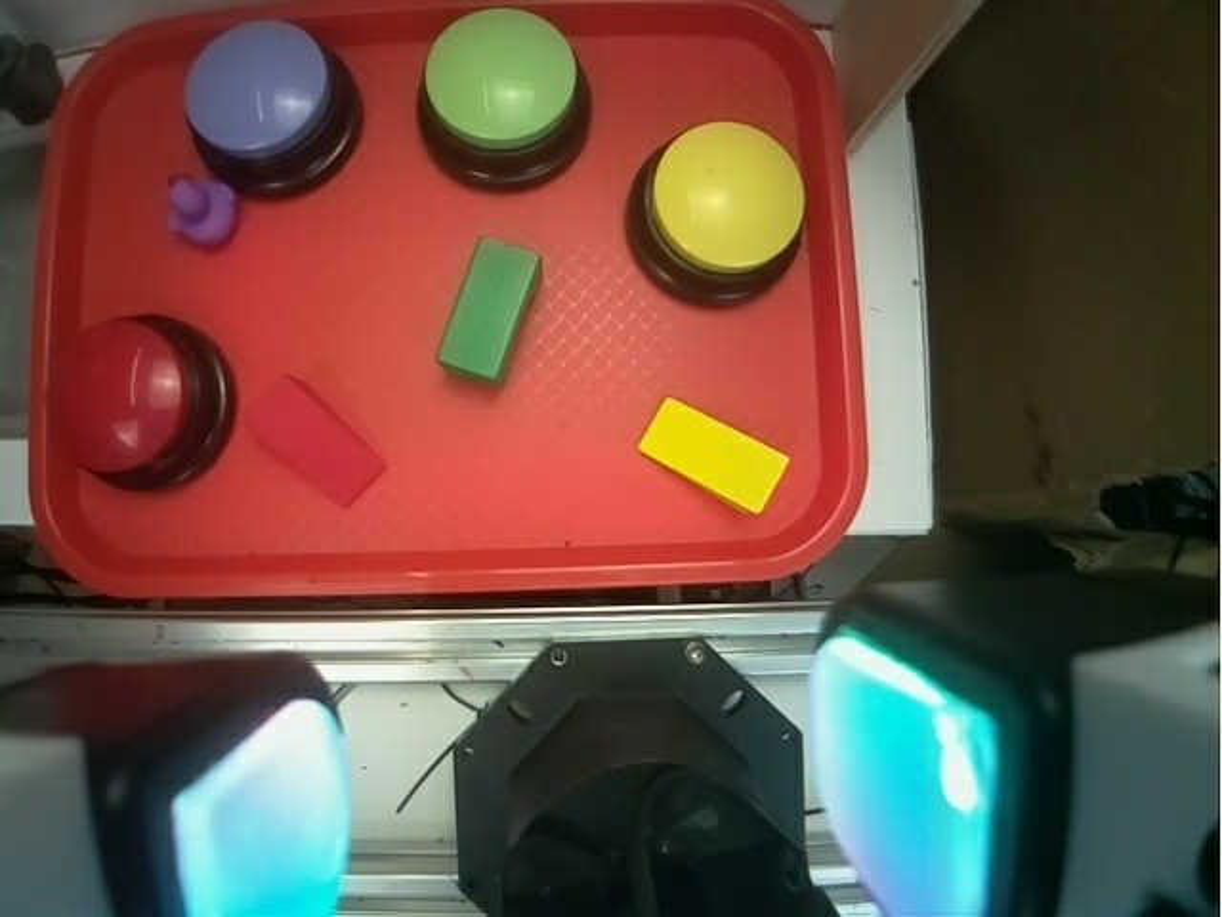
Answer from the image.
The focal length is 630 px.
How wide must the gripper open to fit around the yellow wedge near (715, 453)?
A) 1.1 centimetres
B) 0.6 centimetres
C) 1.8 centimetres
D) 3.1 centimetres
D
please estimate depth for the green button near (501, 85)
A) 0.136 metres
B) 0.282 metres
B
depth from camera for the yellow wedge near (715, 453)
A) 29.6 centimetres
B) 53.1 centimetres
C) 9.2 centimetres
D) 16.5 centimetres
A
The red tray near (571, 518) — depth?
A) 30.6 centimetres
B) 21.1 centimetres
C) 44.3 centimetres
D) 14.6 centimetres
A
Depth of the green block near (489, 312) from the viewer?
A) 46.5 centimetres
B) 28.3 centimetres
B
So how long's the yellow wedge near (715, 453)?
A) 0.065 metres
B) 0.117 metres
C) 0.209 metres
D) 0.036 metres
A
